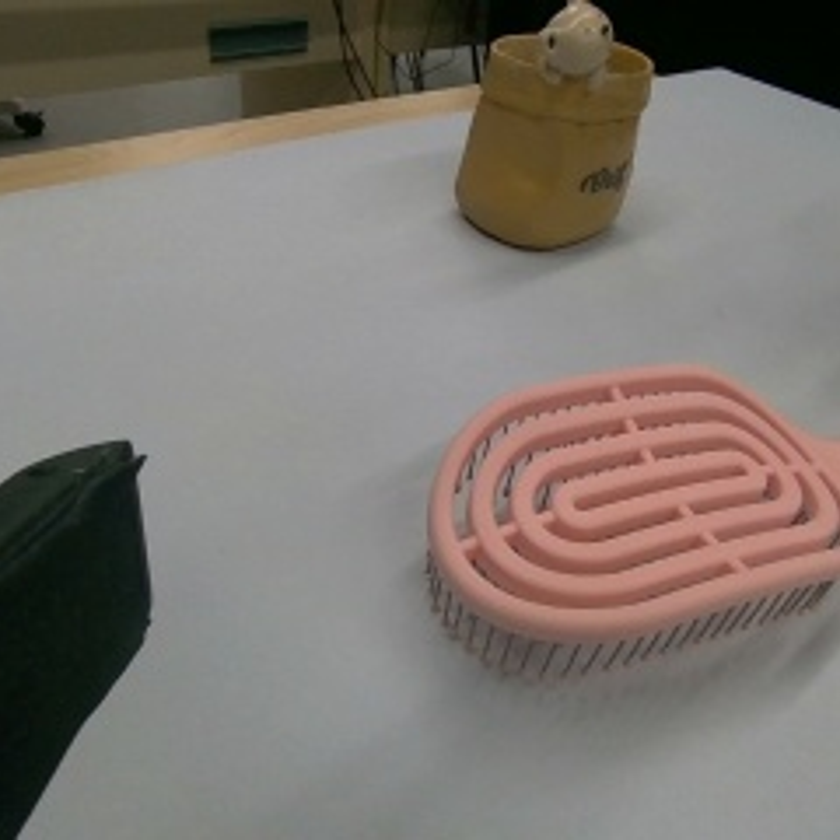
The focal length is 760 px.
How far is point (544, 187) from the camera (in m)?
0.334
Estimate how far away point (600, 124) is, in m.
0.325
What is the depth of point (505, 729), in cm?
17.0
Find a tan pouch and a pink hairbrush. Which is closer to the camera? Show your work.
Tan pouch: pixel (551, 145), depth ≈ 32.4 cm
Pink hairbrush: pixel (652, 523), depth ≈ 18.6 cm
Comparison: 18.6 < 32.4
Answer: pink hairbrush
